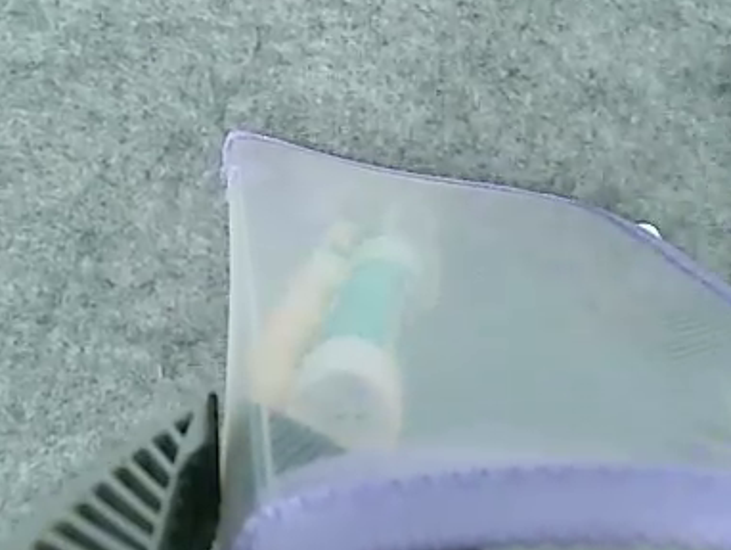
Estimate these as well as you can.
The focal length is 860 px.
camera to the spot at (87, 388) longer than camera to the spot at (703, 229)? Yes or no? no
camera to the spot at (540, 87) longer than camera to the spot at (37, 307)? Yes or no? yes
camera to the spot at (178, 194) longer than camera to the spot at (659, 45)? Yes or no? no
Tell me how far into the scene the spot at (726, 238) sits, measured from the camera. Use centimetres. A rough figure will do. 32
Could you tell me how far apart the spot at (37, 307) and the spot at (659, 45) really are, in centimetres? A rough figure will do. 24
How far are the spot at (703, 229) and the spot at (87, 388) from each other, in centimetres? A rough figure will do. 22
